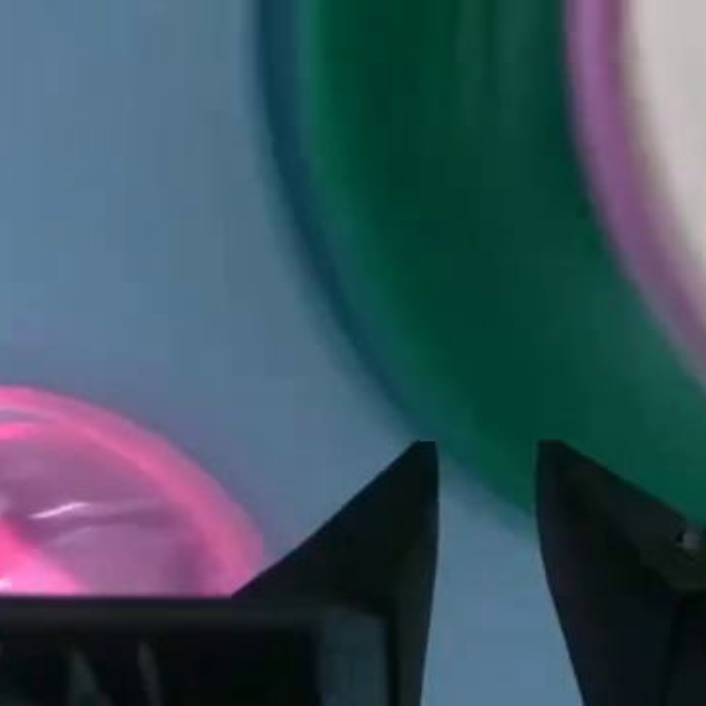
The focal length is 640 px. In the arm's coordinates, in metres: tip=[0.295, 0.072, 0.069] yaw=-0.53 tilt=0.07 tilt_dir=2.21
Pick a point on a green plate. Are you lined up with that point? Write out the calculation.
Green plate: at (508, 332)
Spot straight below the gripper: (478, 349)
Gap right in the image ~ 0.007 m
Gap up in the image ~ 0.005 m
Image right, in the arm's axes = (cos(yaw), sin(yaw)) = (cos(-0.53), sin(-0.53)) = (0.863, -0.506)
Image up, in the arm's axes = (-sin(yaw), cos(yaw)) = (0.506, 0.863)
Move = gap right * image right + gap up * image up = 0.007 * (0.863, -0.506) + 0.005 * (0.506, 0.863) = (0.009, 0.001) m
New position = tip + move = (0.295, 0.072) + (0.009, 0.001) = (0.304, 0.073) m
Length of the move = sqrt(0.009**2 + 0.001**2) = 0.009 m
Lined up (within 0.02 m)? 0.009 < 0.02, so yes
